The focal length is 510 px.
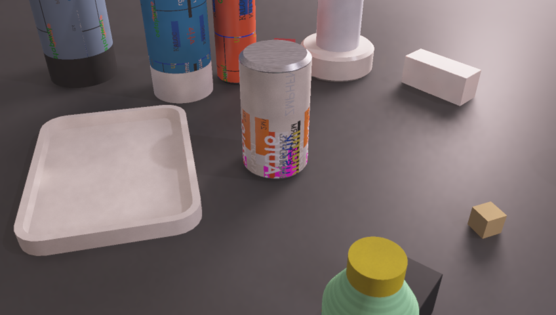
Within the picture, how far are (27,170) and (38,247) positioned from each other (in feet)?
0.43

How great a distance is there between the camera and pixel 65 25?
61.8 centimetres

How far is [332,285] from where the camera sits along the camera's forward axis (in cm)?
28.1

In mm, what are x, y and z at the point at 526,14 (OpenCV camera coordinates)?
(435, -250, 897)

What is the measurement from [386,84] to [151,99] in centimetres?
30.5

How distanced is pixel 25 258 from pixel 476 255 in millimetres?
372

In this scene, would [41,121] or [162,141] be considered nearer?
[162,141]

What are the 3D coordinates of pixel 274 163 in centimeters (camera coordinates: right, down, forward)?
(-0.3, 0.5, 49.0)

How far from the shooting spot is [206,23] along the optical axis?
606 millimetres

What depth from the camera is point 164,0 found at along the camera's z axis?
56.0 centimetres

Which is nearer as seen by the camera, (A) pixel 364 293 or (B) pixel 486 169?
(A) pixel 364 293

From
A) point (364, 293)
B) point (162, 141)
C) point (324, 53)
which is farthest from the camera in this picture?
point (324, 53)

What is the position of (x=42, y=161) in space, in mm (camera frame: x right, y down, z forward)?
(-238, 4, 518)

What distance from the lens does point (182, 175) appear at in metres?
0.51

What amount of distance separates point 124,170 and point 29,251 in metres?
0.12

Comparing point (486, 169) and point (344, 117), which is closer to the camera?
point (486, 169)

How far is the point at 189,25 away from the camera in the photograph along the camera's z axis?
0.58 metres

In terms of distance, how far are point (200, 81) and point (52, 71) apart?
0.20 meters

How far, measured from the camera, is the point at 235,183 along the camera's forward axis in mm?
502

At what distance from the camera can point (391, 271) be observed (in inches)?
9.97

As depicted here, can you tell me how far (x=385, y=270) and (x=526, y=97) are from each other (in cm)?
49.1

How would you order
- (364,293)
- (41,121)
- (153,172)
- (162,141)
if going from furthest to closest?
(41,121), (162,141), (153,172), (364,293)

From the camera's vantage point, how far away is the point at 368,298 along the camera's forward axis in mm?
259
